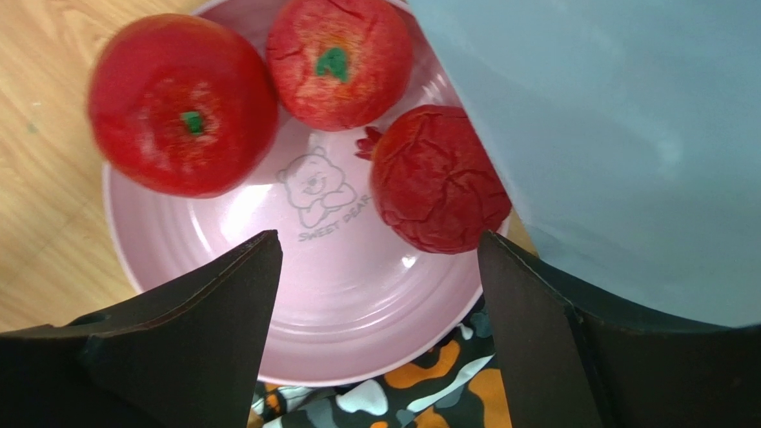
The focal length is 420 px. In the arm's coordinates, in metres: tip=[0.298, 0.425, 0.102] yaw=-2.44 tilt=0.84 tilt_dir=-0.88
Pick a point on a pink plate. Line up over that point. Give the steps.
Pink plate: pixel (375, 296)
Going straight down, the gripper lands at: (378, 219)
Offset right in the image ~ -0.002 m
Offset up in the image ~ -0.043 m
Image right, in the arm's axes = (cos(yaw), sin(yaw)) = (cos(-2.44), sin(-2.44)) = (-0.764, -0.645)
Image up, in the arm's axes = (-sin(yaw), cos(yaw)) = (0.645, -0.764)
Move = offset right * image right + offset up * image up = -0.002 * (-0.764, -0.645) + (-0.043) * (0.645, -0.764) = (-0.026, 0.034) m
Goal = tip + move = (0.298, 0.425) + (-0.026, 0.034) = (0.272, 0.459) m
Distance to move = sqrt((-0.026)**2 + 0.034**2) = 0.043 m
Lined up before the move (within 0.02 m)? 0.043 >= 0.02, so no
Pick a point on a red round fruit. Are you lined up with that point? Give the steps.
Red round fruit: pixel (182, 109)
Going straight down, the gripper lands at: (378, 219)
Offset right in the image ~ -0.070 m
Offset up in the image ~ 0.049 m
Image right, in the arm's axes = (cos(yaw), sin(yaw)) = (cos(-2.44), sin(-2.44)) = (-0.764, -0.645)
Image up, in the arm's axes = (-sin(yaw), cos(yaw)) = (0.645, -0.764)
Move = offset right * image right + offset up * image up = -0.070 * (-0.764, -0.645) + 0.049 * (0.645, -0.764) = (0.085, 0.008) m
Goal = tip + move = (0.298, 0.425) + (0.085, 0.008) = (0.383, 0.433) m
Distance to move = sqrt(0.085**2 + 0.008**2) = 0.085 m
Lined up (within 0.02 m)? 0.085 >= 0.02, so no
